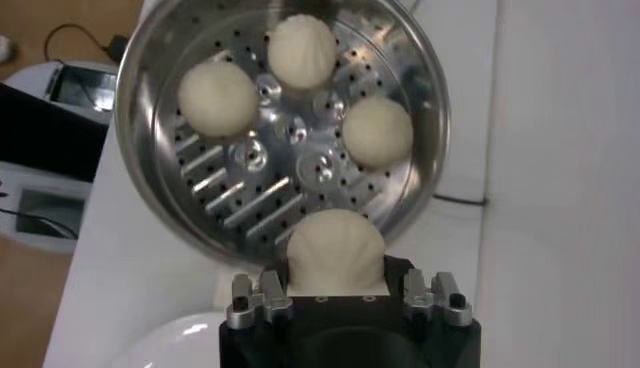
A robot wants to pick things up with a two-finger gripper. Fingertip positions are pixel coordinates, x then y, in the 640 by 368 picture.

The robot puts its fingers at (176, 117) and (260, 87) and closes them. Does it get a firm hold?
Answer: Yes

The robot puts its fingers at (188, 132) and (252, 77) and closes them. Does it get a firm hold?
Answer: Yes

